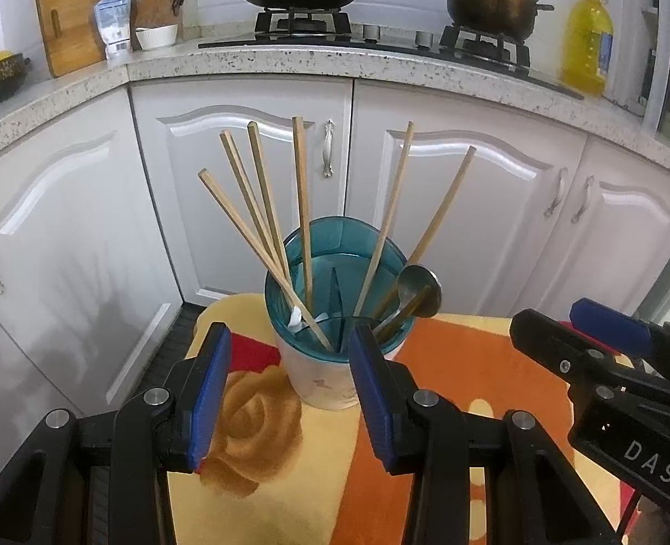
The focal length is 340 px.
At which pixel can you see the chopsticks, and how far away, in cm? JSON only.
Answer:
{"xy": [302, 207], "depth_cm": 27.2}

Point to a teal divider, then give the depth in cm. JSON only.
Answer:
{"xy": [335, 263], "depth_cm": 31.1}

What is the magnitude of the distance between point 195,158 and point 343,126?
0.310 m

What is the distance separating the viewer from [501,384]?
339 mm

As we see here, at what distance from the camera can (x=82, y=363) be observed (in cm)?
53.5

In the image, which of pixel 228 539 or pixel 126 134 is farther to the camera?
pixel 126 134

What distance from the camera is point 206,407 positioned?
0.080 m

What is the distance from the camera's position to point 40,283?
40.8 cm

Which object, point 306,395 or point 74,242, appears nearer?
point 306,395

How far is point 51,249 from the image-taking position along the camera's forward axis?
424 mm

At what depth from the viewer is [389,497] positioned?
0.821 feet

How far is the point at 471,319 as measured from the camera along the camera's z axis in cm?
40.7

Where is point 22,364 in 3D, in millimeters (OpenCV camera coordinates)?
(-511, 168, 373)

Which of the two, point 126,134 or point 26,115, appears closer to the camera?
point 26,115

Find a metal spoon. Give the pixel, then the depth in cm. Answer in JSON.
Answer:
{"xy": [415, 290], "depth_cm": 24.1}

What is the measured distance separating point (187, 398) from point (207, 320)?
1.062 ft

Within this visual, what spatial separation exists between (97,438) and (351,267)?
262 mm

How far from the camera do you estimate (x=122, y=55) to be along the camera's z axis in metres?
0.625

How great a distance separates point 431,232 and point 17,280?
22.58 inches

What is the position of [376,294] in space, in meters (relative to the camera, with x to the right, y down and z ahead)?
(0.037, 0.019, 0.301)

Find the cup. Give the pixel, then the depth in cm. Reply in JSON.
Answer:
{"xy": [332, 334], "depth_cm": 28.8}
